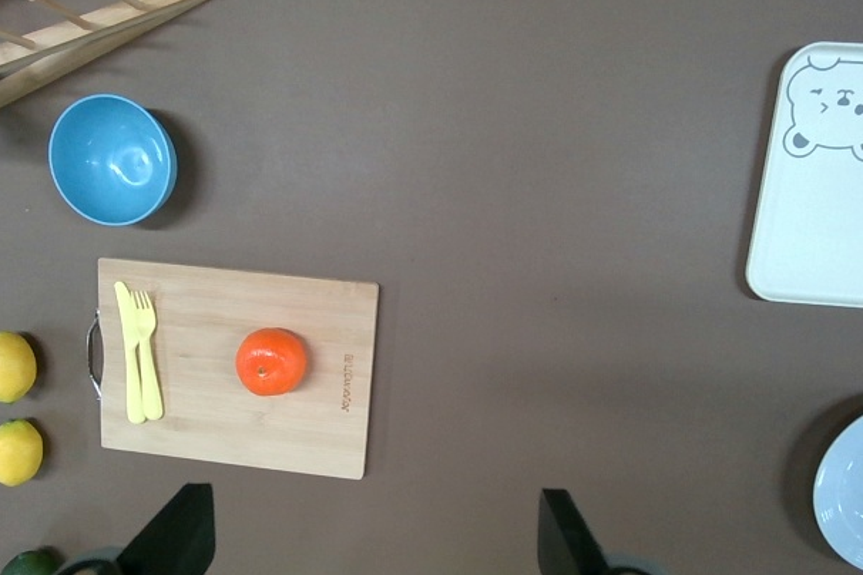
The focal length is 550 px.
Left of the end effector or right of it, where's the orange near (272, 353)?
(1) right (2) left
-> (2) left
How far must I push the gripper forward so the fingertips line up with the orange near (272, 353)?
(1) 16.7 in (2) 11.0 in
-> (1) 16.7 in
